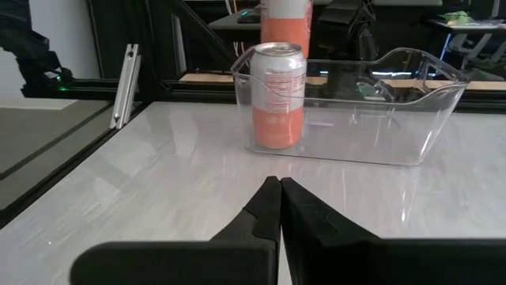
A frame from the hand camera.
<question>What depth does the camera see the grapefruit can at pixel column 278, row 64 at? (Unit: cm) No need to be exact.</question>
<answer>about 27 centimeters</answer>
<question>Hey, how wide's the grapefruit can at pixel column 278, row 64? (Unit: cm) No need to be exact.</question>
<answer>about 6 centimeters</answer>
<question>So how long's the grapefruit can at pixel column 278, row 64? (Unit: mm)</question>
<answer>about 122 millimeters</answer>
